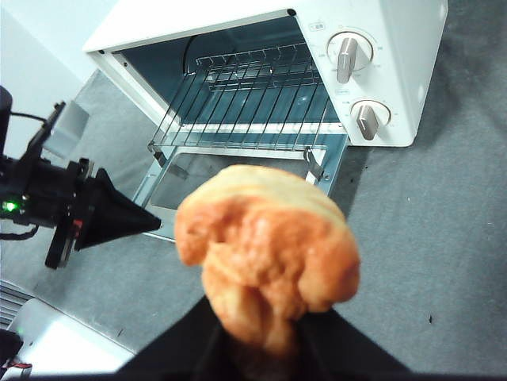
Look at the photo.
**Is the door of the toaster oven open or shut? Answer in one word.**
Open

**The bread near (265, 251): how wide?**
4.3 centimetres.

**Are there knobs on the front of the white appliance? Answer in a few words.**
Yes, two knobs

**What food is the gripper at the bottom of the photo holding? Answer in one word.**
Bread

